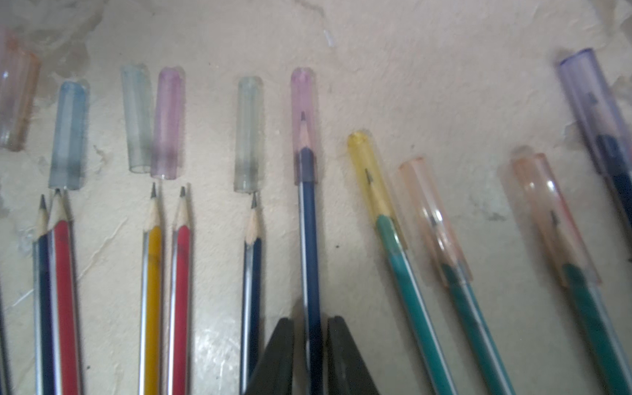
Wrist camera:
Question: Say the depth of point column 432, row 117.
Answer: 0.108 meters

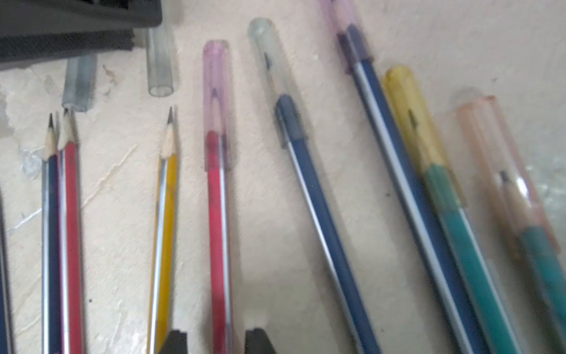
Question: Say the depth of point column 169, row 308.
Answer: 0.107 meters

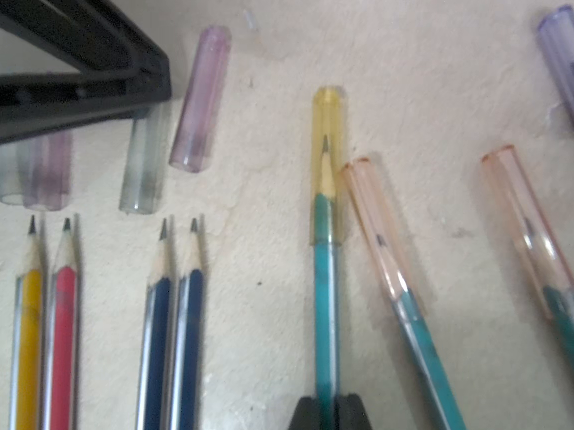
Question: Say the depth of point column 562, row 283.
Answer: 0.081 meters

